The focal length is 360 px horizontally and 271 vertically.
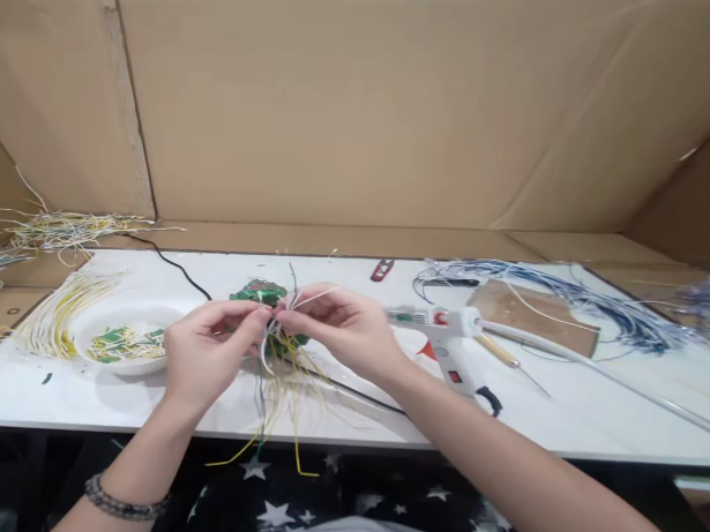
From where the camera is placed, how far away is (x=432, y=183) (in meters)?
0.819

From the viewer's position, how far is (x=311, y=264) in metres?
0.621

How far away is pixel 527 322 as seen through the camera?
0.527 m

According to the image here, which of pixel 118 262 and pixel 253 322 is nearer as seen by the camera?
pixel 253 322

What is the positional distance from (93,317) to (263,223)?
1.552 feet

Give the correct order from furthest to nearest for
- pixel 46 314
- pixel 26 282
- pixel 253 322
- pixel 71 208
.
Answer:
pixel 71 208 > pixel 26 282 > pixel 46 314 > pixel 253 322

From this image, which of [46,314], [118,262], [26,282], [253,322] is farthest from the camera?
[118,262]

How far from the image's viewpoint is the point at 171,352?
0.818 feet

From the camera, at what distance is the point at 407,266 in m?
0.655

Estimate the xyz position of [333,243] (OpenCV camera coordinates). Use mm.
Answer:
(-41, -56, 708)

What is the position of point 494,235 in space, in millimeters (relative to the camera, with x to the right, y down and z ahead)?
(259, -75, 848)

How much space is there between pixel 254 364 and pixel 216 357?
4.71 inches

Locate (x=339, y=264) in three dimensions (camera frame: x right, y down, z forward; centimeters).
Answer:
(-2.8, -0.4, 63.7)

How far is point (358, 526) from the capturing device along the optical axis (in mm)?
364

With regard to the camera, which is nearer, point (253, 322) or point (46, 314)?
point (253, 322)

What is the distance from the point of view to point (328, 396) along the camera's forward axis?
0.342m

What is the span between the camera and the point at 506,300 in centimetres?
56.8

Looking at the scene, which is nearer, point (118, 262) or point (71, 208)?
point (118, 262)

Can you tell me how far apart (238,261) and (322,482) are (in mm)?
424

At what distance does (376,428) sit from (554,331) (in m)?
0.298

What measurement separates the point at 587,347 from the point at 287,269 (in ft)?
1.283

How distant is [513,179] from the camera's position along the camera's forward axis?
32.50 inches

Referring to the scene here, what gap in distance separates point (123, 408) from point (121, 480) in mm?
90
